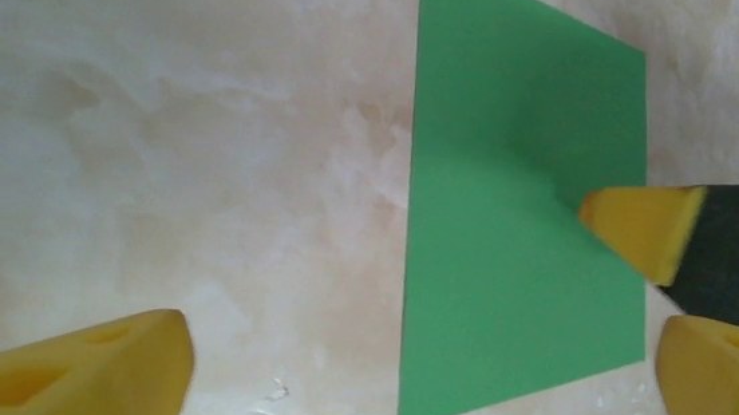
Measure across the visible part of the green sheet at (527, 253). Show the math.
Physical size ~ 19.5 cm
Edge pixels: (520, 395), (541, 3)
Size in the image = sqrt((541 - 520)**2 + (395 - 3)**2) = 393 px
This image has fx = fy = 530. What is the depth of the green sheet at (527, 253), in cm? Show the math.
Depth = focal length * physical size / size in the image = 530 * 19.5 / 393 = 26.3 cm
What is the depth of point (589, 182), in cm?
29.5
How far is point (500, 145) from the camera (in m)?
0.248
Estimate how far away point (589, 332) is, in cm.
28.8
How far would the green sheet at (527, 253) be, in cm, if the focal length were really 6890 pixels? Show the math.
Depth = focal length * physical size / size in the image = 6890 * 19.5 / 393 = 341.9 cm
